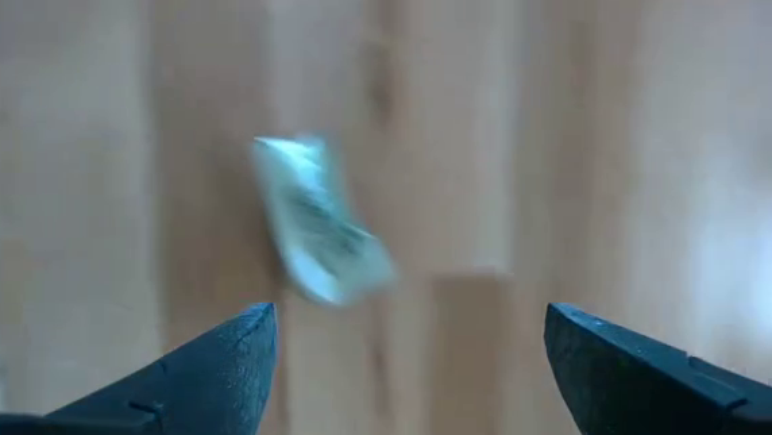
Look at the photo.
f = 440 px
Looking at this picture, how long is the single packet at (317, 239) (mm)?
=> around 67 mm
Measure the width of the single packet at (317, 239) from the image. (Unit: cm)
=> 3 cm or so.
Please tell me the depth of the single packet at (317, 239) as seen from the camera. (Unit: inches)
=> Its depth is about 6 in.
